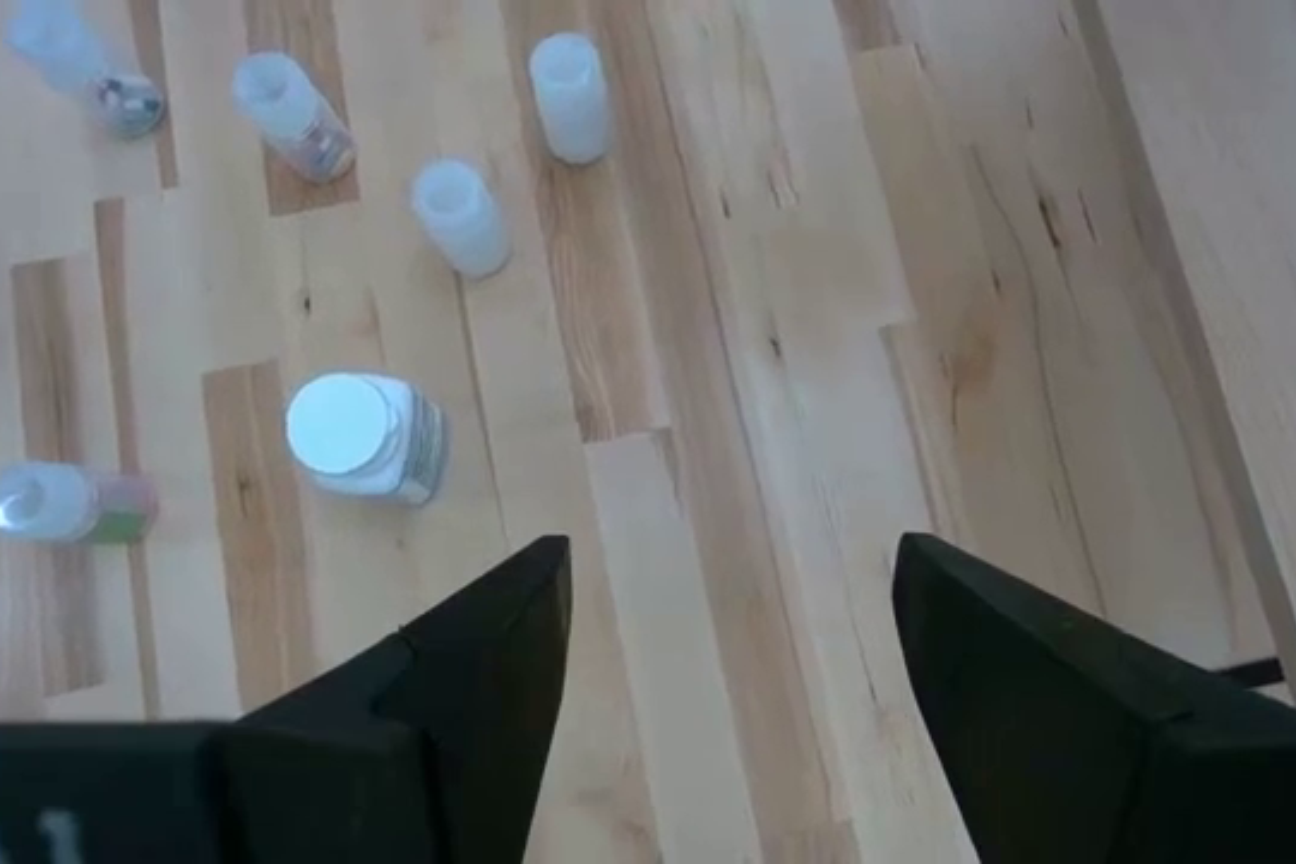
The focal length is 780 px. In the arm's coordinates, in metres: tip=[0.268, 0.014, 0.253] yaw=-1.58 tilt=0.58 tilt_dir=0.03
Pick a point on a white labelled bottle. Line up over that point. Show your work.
White labelled bottle: pixel (279, 97)
Going straight down, the gripper lands at: (700, 598)
Offset right in the picture: about -0.184 m
Offset up in the picture: about 0.212 m
Picture right, in the arm's axes = (cos(yaw), sin(yaw)) = (cos(-1.58), sin(-1.58)) = (-0.009, -1.000)
Picture up, in the arm's axes = (-sin(yaw), cos(yaw)) = (1.000, -0.009)
Move = offset right * picture right + offset up * picture up = -0.184 * (-0.009, -1.000) + 0.212 * (1.000, -0.009) = (0.214, 0.182) m
Target = tip + move = (0.268, 0.014) + (0.214, 0.182) = (0.482, 0.196) m
Distance to move = sqrt(0.214^2 + 0.182^2) = 0.281 m
Lined up to begin with (within 0.02 m)? 0.281 >= 0.02, so no
